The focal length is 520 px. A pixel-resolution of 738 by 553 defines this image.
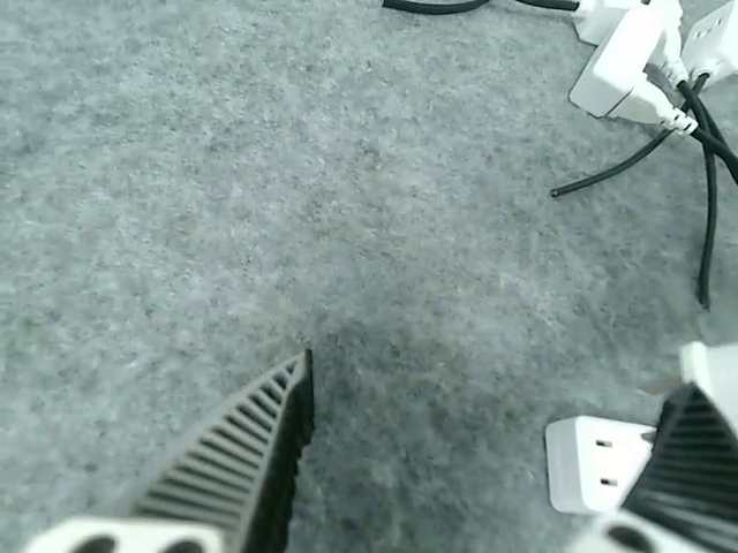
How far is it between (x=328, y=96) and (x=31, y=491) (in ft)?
0.573

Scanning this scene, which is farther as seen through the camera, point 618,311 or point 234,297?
point 618,311

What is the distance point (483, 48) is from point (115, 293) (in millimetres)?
211

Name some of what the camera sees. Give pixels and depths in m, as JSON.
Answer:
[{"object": "outlet strip", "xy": [594, 462], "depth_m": 0.167}]

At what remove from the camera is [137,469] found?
0.478 ft

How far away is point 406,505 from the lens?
0.163 meters

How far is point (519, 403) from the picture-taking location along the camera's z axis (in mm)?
189

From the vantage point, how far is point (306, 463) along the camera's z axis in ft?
0.521

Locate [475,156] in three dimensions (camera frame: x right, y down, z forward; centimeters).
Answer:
(4.9, -5.5, 23.4)

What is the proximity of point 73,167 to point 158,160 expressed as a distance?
1.07 inches

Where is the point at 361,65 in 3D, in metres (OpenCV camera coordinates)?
(-0.002, -0.097, 0.237)

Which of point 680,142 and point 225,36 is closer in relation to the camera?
point 225,36

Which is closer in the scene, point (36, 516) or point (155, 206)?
point (36, 516)

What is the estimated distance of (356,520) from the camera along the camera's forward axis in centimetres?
15.7

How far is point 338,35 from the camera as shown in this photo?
240mm

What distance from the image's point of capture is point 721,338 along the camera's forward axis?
9.09 inches

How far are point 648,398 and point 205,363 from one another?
169 millimetres

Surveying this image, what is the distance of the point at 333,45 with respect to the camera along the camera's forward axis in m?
0.236
